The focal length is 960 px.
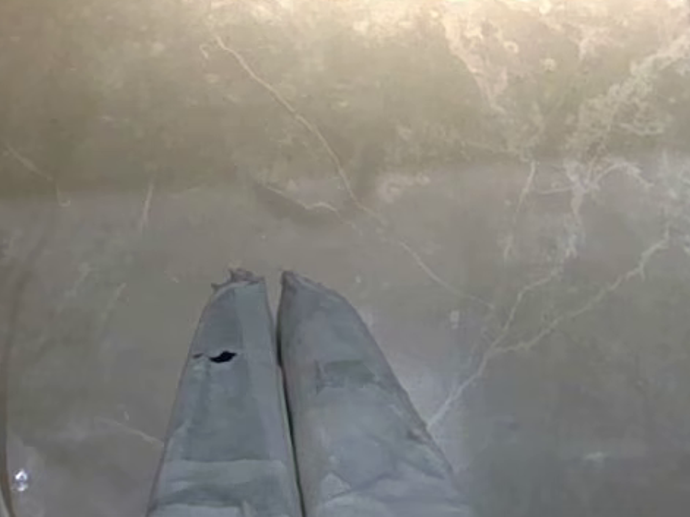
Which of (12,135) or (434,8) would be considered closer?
(12,135)

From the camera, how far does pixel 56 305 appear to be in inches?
26.42

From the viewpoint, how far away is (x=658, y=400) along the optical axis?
70.9cm

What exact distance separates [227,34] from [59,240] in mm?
212

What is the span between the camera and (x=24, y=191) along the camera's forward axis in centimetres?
69.8

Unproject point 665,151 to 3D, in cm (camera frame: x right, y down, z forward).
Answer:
(23.5, -7.7, 77.7)

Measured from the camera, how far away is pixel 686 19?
0.819 m

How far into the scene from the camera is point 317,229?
0.719 metres

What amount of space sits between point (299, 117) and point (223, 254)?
0.409 feet

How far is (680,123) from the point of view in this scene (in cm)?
78.7

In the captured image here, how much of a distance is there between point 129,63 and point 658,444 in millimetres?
477

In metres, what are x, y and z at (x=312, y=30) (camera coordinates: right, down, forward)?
(-0.029, -0.176, 0.775)

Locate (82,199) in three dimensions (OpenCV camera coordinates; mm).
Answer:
(-196, -44, 702)

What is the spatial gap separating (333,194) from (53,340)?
23.3 centimetres

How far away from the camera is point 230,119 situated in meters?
0.740

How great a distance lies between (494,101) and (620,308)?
0.598 feet

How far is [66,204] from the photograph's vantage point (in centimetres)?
69.9

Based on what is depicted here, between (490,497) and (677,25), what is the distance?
0.404 m

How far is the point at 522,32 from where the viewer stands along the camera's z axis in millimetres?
797
